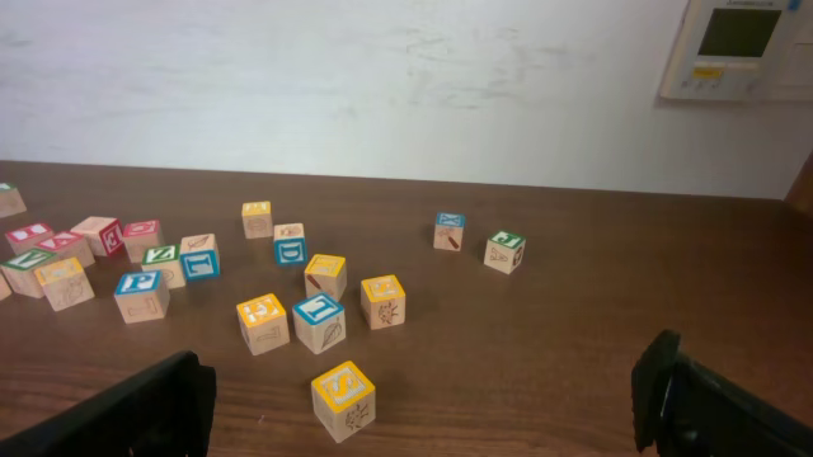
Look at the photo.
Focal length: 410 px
I need the distance from the fingertips to the yellow-faced cube at (343, 389). I need it in centimetres.
Answer:
18.0 centimeters
